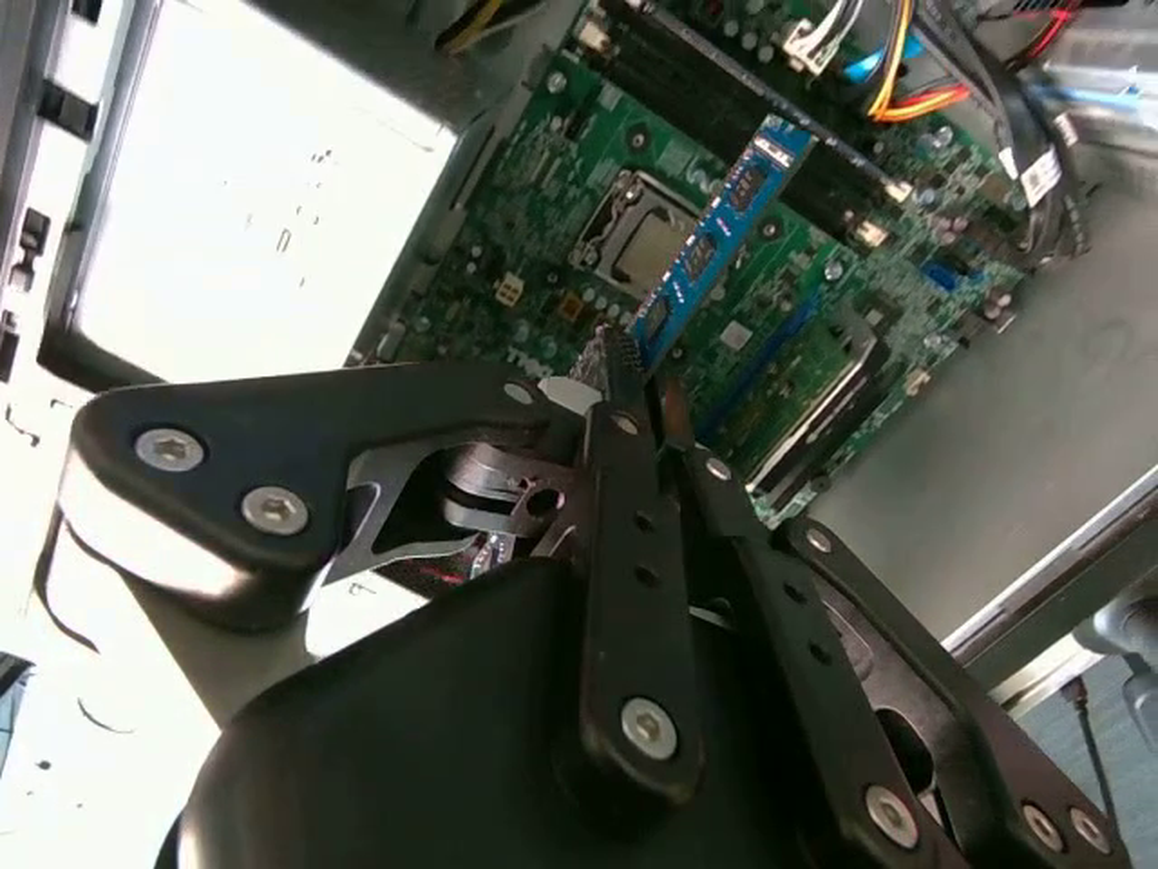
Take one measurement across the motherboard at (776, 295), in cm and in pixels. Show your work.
Real span: about 24.4 cm
Edges: (506, 136), (927, 384)
Span in pixels = sqrt((927 - 506)^2 + (384 - 136)^2) = 489 px
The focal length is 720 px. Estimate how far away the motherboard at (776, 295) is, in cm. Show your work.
Depth = focal length * real span / span in pixels = 720 * 24.4 / 489 = 35.9 cm
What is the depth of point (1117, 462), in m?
0.26
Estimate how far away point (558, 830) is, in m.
0.06
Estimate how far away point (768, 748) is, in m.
0.08
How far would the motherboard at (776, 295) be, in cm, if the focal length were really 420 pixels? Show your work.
Depth = focal length * real span / span in pixels = 420 * 24.4 / 489 = 21.0 cm
